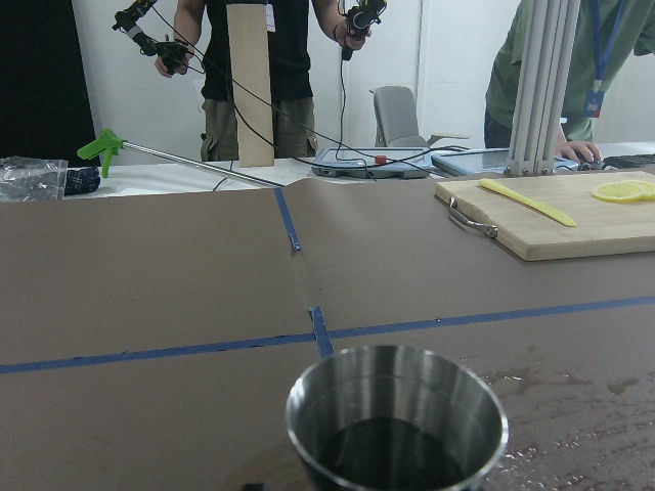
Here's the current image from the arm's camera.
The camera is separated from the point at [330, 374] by 12 cm.
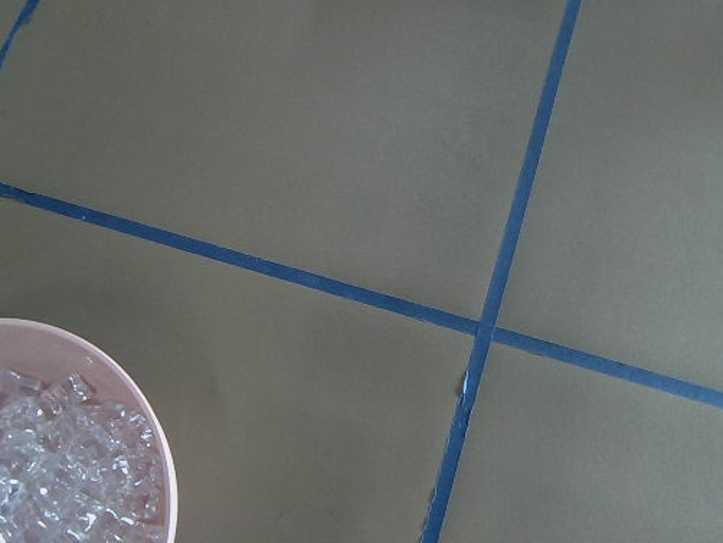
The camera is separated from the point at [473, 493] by 41 cm.
